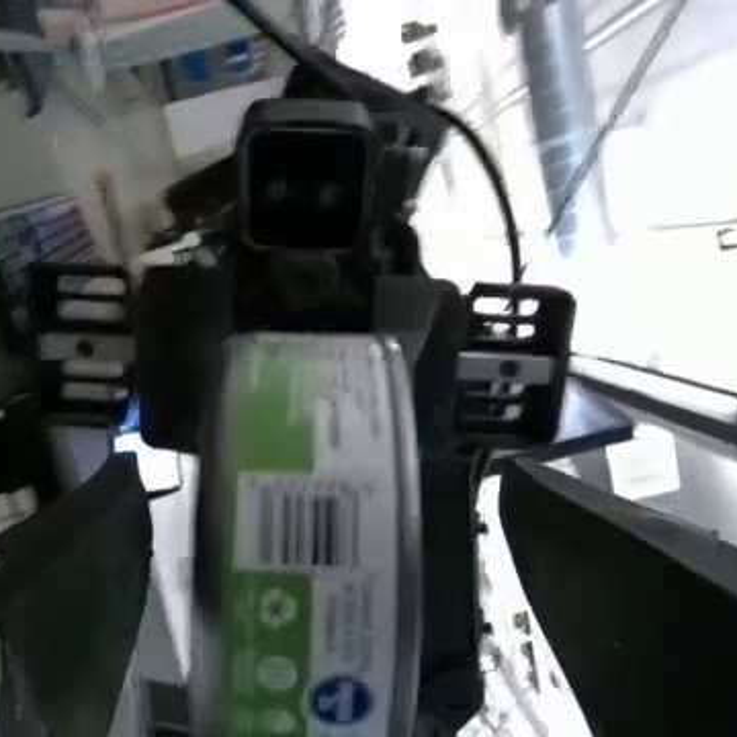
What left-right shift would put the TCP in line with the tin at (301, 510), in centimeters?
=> Left 0.7 centimetres.
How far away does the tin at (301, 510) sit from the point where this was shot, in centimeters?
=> 9.0 centimetres.
